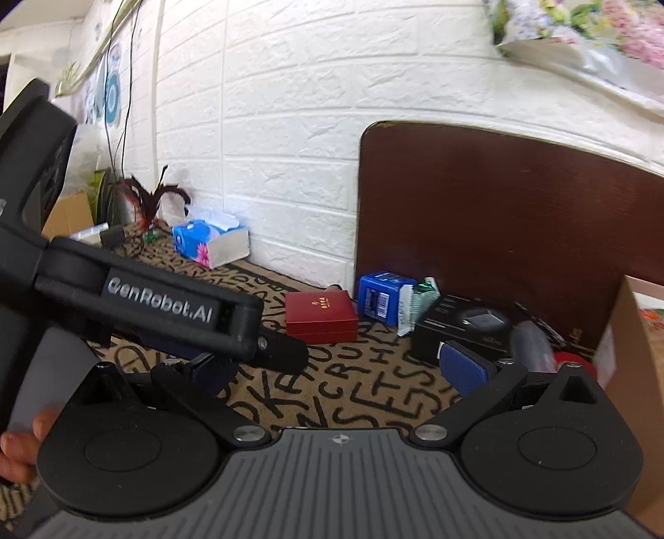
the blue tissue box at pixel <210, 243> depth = 516 millimetres
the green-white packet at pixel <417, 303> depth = 360 millimetres
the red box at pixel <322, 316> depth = 347 millimetres
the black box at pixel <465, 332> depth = 293 millimetres
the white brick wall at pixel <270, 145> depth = 492 millimetres
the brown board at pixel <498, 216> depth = 320 millimetres
